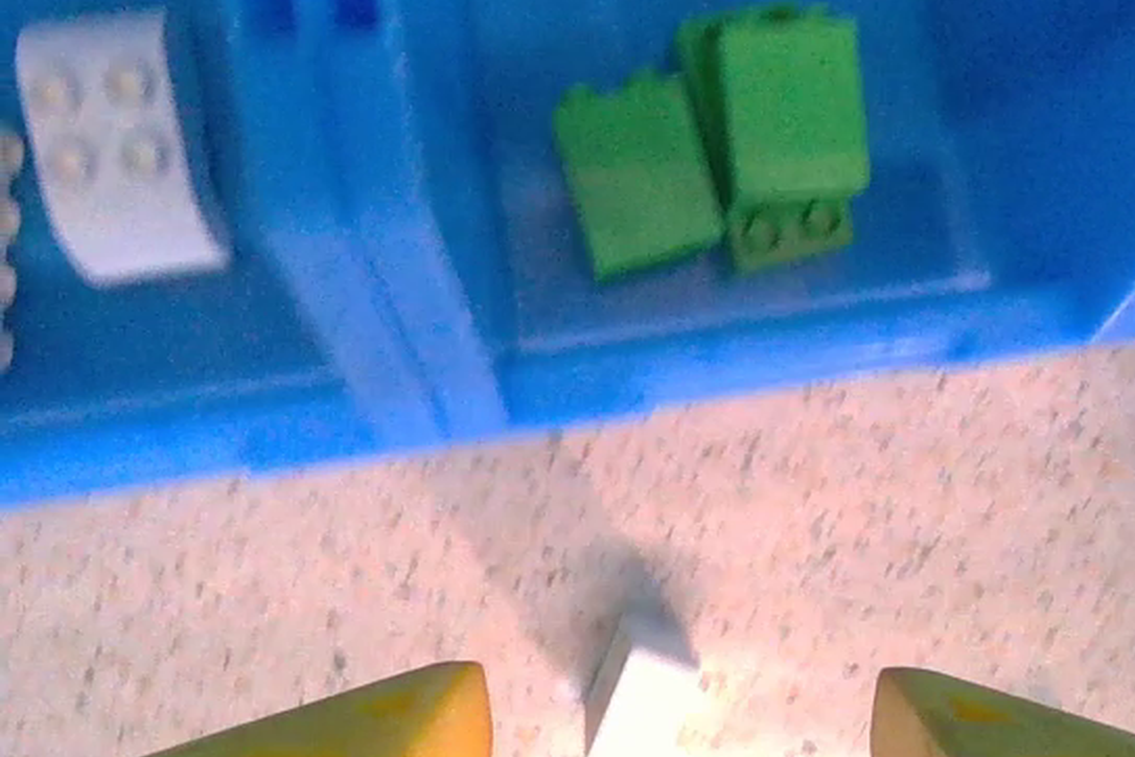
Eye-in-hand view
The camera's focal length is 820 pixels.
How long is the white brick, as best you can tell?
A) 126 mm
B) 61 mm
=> B) 61 mm
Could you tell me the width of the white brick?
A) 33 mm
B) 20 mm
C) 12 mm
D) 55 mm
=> A) 33 mm
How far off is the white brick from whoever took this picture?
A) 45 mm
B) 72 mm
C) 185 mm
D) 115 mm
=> C) 185 mm
